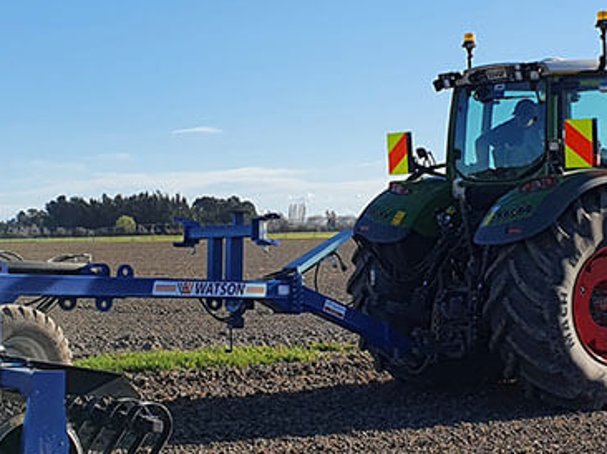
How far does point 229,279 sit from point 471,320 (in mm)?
1655

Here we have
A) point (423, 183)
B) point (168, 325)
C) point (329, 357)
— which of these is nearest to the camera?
point (423, 183)

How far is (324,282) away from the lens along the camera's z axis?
22.9 m

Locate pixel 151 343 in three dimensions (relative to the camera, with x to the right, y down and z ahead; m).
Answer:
(-1.54, 1.19, 12.03)

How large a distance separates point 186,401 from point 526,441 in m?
2.51

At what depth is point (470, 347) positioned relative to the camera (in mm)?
7946

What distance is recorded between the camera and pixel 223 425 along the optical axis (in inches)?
286

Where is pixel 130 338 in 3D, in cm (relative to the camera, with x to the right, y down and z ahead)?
(-182, 117, 1243)

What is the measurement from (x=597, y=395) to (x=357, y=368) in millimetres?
2762

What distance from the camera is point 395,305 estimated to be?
28.3 ft

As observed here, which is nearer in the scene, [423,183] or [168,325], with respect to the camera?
[423,183]

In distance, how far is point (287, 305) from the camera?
24.5 ft

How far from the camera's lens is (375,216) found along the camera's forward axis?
8.78m

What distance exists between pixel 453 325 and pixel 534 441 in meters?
1.47

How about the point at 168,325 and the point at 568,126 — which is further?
the point at 168,325

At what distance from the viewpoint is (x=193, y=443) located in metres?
6.66

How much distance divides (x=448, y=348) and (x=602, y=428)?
1.33m

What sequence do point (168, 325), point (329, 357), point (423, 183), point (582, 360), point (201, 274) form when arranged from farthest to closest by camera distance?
point (201, 274)
point (168, 325)
point (329, 357)
point (423, 183)
point (582, 360)

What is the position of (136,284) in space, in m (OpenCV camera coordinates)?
(-0.94, 0.32, 6.66)

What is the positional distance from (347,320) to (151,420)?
9.29 feet

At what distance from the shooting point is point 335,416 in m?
7.61

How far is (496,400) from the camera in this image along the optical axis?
318 inches

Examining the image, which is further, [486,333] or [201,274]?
[201,274]
